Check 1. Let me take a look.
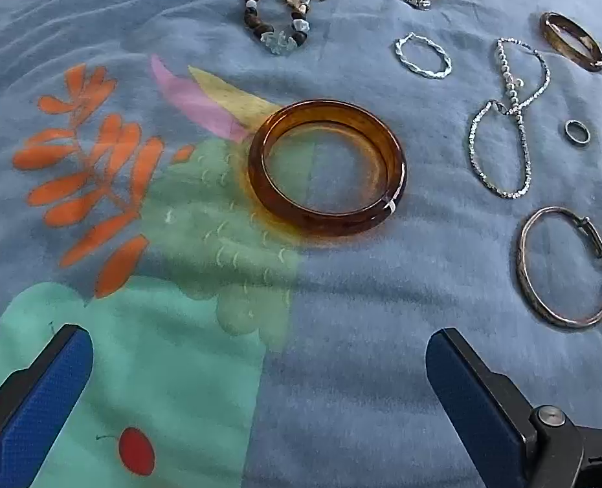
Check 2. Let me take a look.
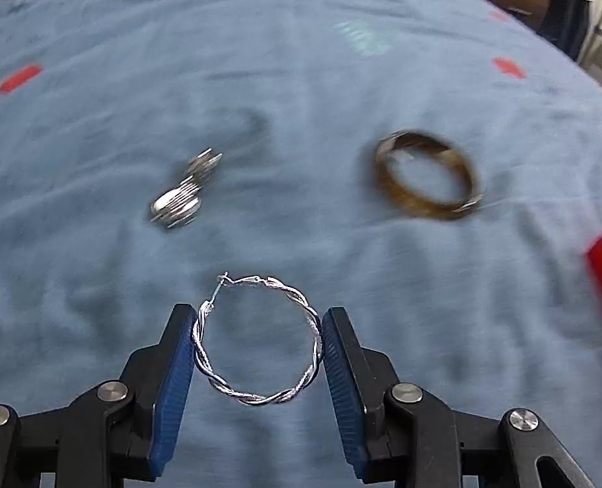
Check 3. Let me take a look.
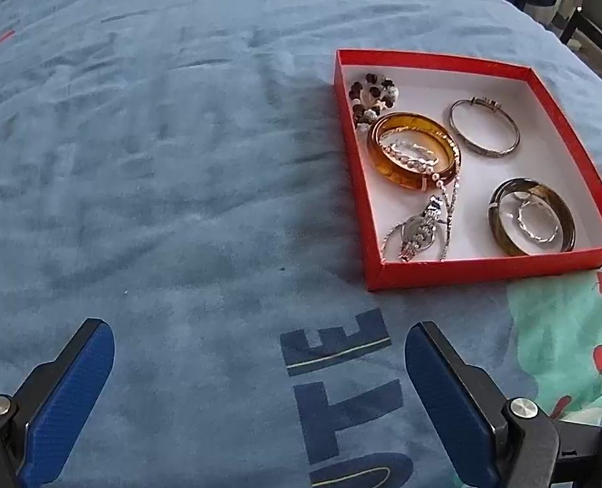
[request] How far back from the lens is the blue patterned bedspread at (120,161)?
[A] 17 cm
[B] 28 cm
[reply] [B]
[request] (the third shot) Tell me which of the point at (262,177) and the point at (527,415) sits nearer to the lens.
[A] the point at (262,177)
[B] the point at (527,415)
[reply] [B]
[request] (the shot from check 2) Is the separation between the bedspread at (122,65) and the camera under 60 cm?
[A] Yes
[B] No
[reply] [A]
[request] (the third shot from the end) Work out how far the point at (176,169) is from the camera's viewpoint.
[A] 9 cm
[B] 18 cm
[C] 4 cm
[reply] [B]
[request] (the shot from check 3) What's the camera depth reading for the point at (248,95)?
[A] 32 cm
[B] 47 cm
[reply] [A]
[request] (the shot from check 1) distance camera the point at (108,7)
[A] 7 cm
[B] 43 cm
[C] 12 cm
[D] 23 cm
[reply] [D]
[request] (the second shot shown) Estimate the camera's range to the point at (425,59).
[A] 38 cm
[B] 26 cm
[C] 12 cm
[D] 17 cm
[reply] [A]
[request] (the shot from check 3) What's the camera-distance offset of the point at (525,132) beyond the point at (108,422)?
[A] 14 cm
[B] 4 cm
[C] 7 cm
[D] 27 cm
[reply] [A]
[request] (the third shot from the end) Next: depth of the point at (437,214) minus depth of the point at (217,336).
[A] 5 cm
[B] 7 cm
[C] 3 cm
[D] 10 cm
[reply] [C]
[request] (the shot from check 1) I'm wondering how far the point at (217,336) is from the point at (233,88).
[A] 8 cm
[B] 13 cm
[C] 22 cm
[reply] [B]
